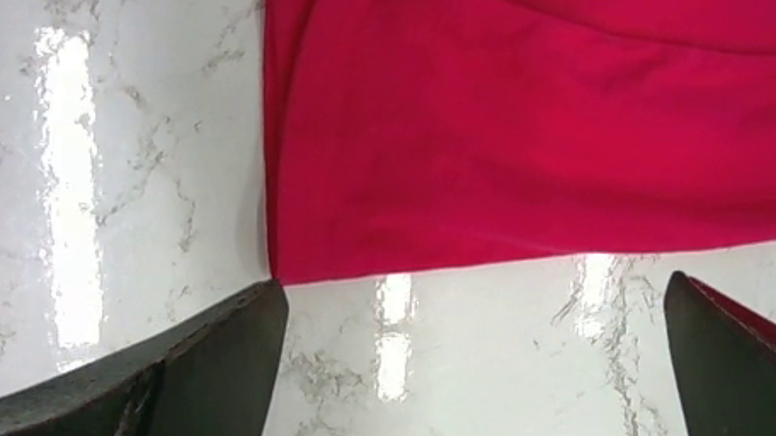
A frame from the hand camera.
Operator: What's the straight-line gap from fingertip to the bright crimson-pink cloth t-shirt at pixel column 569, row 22? I need it in cm. No need to be exact.
Robot: It's 19 centimetres.
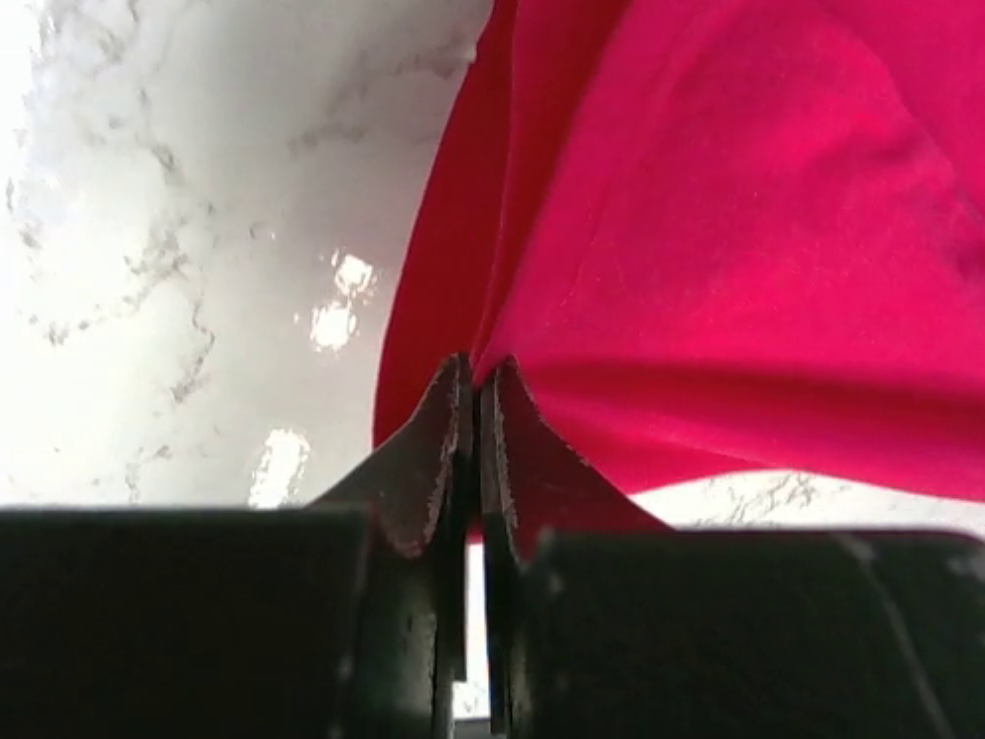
Operator: What's the straight-line gap from fingertip to the cloth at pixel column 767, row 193? I need it in cm. No need to be exact.
Robot: It's 12 centimetres.
